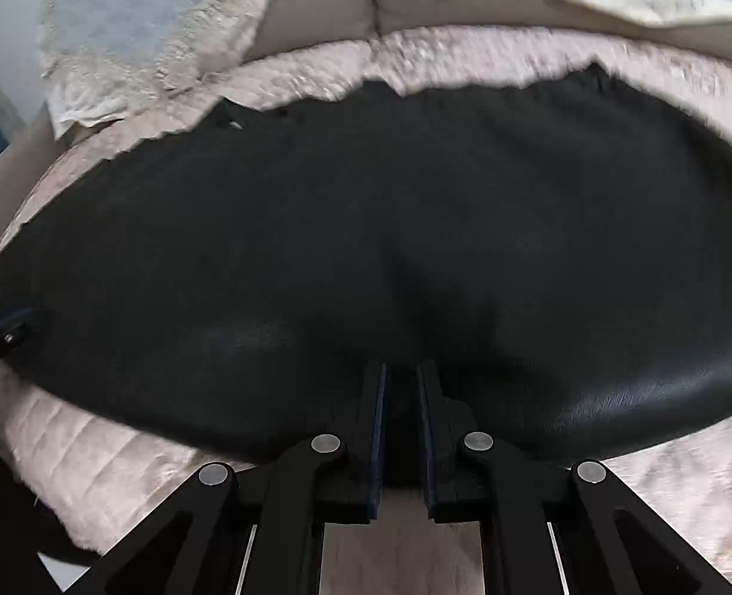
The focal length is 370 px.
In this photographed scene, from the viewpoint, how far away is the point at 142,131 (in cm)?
39.1

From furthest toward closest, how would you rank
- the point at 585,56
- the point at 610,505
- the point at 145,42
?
the point at 145,42 → the point at 585,56 → the point at 610,505

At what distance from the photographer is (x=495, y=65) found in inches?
10.72

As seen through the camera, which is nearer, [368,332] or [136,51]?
[368,332]

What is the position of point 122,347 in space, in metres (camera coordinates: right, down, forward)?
(-0.118, 0.025, 0.145)

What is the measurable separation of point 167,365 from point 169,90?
0.475m

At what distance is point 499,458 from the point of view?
70 mm

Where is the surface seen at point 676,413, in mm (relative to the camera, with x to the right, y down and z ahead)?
(105, 43, 85)

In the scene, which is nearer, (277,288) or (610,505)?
(610,505)

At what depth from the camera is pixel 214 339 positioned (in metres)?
0.139

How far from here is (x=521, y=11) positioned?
1.019 feet

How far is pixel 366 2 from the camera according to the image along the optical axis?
374 millimetres

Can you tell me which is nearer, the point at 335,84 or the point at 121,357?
the point at 121,357

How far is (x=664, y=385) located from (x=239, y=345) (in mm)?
156

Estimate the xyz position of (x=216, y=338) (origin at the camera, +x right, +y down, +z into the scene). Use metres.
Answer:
(-0.061, 0.017, 0.139)

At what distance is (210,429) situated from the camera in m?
0.123

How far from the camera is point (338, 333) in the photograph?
0.431ft

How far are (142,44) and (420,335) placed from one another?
57.3 centimetres

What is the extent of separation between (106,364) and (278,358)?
0.095 metres

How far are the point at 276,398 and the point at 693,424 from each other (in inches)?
6.05

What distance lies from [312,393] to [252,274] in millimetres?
61

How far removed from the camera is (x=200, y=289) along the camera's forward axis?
0.154 meters

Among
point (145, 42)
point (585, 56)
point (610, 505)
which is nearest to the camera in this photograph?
point (610, 505)
